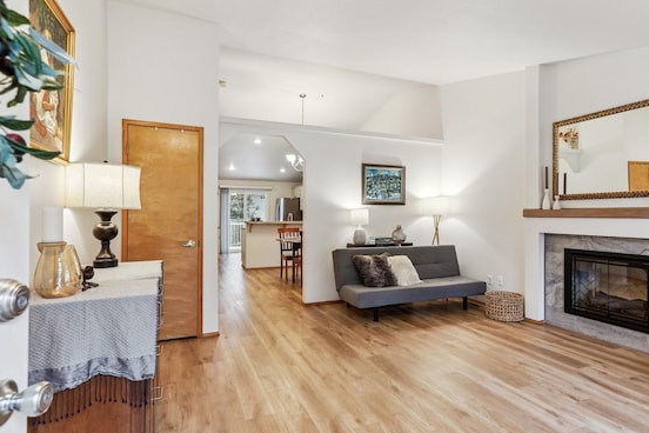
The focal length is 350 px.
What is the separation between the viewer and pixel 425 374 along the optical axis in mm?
2687

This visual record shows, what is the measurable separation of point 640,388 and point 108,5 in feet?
17.0

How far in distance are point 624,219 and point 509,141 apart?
1585 mm

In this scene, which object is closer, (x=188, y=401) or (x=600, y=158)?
(x=188, y=401)

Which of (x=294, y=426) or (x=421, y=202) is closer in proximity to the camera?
(x=294, y=426)

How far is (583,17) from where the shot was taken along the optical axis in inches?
109

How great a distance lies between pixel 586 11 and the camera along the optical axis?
267cm

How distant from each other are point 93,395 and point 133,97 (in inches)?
106

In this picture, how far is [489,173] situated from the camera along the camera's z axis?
15.1 ft

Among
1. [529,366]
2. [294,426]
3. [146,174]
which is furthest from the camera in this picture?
[146,174]

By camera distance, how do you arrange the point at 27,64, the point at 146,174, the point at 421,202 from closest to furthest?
the point at 27,64
the point at 146,174
the point at 421,202

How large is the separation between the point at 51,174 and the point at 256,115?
5503 millimetres

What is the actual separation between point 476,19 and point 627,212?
2189 mm

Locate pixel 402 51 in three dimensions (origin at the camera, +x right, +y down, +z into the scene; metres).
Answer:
(0.85, -1.78, 3.76)

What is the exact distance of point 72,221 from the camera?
7.21ft

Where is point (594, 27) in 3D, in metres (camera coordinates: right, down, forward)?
(2.28, -1.60, 2.89)

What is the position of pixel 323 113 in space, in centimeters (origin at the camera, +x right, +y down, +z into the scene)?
(0, -206, 702)

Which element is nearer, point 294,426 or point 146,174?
point 294,426

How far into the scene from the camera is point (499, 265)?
14.8 feet

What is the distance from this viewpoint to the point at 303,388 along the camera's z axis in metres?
2.48

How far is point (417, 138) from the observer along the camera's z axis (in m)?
5.24

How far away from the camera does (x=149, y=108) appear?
3331 mm

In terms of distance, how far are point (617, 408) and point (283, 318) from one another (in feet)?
10.0
